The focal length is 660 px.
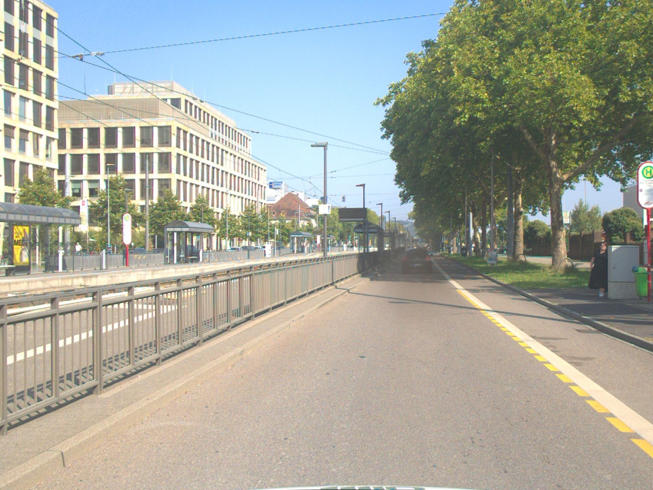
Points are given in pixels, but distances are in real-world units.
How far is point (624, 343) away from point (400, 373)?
5547 mm

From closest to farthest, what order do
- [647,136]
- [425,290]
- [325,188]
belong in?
1. [325,188]
2. [425,290]
3. [647,136]

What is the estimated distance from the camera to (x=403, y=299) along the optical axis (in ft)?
65.5

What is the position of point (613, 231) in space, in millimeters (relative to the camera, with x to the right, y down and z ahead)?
(22882, -1005, 52088)

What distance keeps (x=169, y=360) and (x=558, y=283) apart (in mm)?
19930

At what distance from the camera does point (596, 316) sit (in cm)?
1496

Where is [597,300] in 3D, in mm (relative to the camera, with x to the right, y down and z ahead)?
(7602, 1485, 18390)

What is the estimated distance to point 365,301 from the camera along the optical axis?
746 inches

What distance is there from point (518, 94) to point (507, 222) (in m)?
28.3

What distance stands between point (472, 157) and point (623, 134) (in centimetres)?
891

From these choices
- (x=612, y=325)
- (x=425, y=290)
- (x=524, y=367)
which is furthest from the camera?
(x=425, y=290)

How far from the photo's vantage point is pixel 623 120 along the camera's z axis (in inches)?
1243

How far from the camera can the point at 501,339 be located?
11372mm

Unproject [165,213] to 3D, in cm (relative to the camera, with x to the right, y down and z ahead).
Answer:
(-1851, -343, 7604)

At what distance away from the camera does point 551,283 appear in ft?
81.2

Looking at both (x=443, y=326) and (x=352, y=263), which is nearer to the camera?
(x=443, y=326)

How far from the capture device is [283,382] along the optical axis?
7446 mm

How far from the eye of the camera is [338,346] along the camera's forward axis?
10.2 meters

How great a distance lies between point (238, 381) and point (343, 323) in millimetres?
6168

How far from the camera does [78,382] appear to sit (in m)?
6.25

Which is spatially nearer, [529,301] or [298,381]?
[298,381]

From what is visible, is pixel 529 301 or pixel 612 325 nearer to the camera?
pixel 612 325

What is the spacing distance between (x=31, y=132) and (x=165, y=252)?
143 feet
